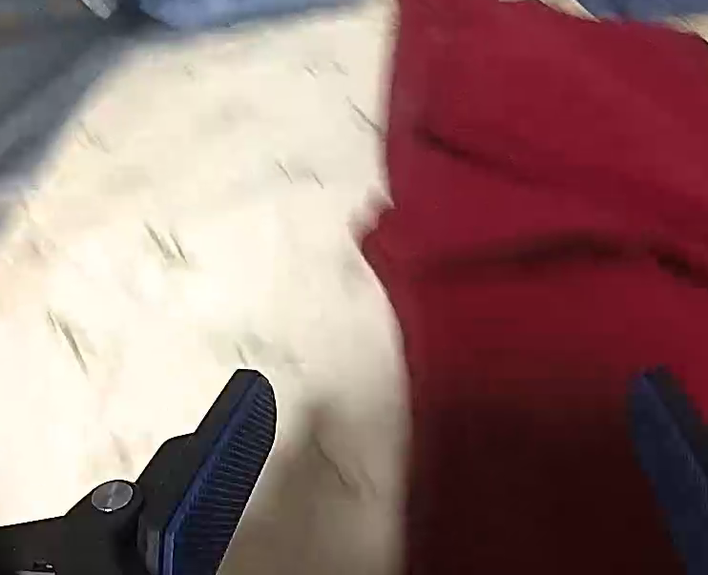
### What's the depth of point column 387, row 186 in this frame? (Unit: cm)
21.4 cm

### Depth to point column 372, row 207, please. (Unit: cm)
20.9 cm

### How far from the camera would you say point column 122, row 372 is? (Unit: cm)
16.9 cm

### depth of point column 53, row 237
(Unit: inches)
7.9 in

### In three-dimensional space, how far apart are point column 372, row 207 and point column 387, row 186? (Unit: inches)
0.4 in

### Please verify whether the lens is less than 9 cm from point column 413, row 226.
no

